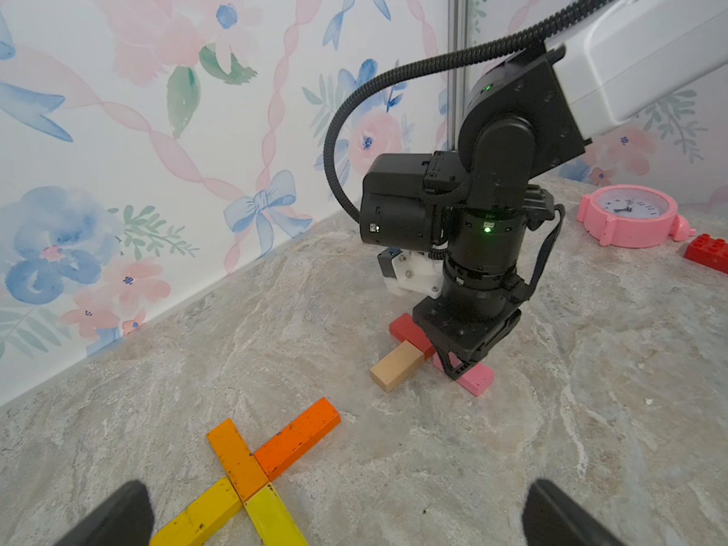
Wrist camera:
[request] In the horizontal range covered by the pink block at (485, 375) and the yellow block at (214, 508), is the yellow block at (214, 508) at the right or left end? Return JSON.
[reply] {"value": "left"}
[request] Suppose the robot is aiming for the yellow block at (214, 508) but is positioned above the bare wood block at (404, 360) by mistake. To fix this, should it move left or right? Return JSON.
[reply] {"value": "left"}
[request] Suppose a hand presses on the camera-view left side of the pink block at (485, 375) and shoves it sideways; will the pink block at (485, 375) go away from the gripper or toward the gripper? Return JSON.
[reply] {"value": "away from the gripper"}
